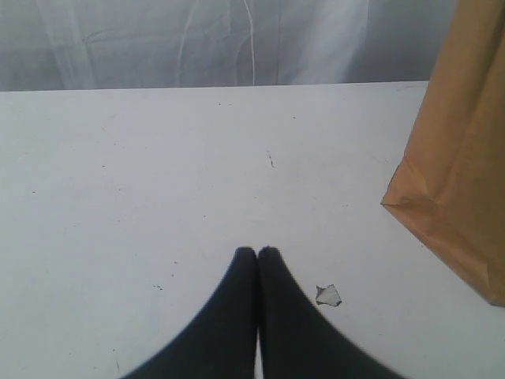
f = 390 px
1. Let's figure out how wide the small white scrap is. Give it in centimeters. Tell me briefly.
The real-world width of the small white scrap is close to 1.9 cm.
